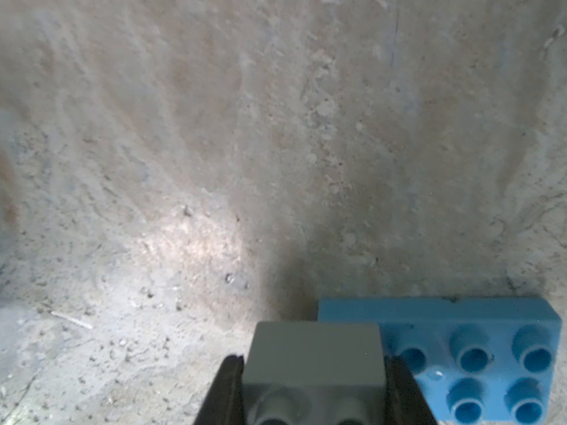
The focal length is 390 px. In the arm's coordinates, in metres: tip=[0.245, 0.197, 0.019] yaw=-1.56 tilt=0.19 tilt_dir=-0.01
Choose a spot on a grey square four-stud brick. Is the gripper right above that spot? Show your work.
Grey square four-stud brick: pixel (314, 390)
Going straight down, the gripper lands at: (320, 378)
Error right in the picture ≈ -0.001 m
Error up in the picture ≈ 0.008 m (measured parallel to the ground, though from here the point appears below the landing spot)
Picture right, in the arm's axes = (cos(yaw), sin(yaw)) = (cos(-1.56), sin(-1.56)) = (0.011, -1.000)
Picture up, in the arm's axes = (-sin(yaw), cos(yaw)) = (1.000, 0.011)
Move = error right × picture right + error up × picture up = -0.001 × (0.011, -1.000) + 0.008 × (1.000, 0.011) = (0.008, 0.001) m
New position = tip + move = (0.245, 0.197) + (0.008, 0.001) = (0.253, 0.198) m
Distance to move = √(0.008² + 0.001²) = 0.008 m
Lined up (within 0.02 m)? 0.008 < 0.02, so yes
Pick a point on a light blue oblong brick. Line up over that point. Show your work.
Light blue oblong brick: pixel (467, 366)
Going straight down, the gripper lands at: (320, 378)
Error right in the picture ≈ 0.039 m
Error up in the picture ≈ -0.002 m
Picture right, in the arm's axes = (cos(yaw), sin(yaw)) = (cos(-1.56), sin(-1.56)) = (0.011, -1.000)
Picture up, in the arm's axes = (-sin(yaw), cos(yaw)) = (1.000, 0.011)
Move = error right × picture right + error up × picture up = 0.039 × (0.011, -1.000) + (-0.002) × (1.000, 0.011) = (-0.002, -0.039) m
New position = tip + move = (0.245, 0.197) + (-0.002, -0.039) = (0.243, 0.158) m
Distance to move = √((-0.002)² + (-0.039)²) = 0.039 m
Lined up before the move (within 0.02 m)? 0.039 ≥ 0.02, so no
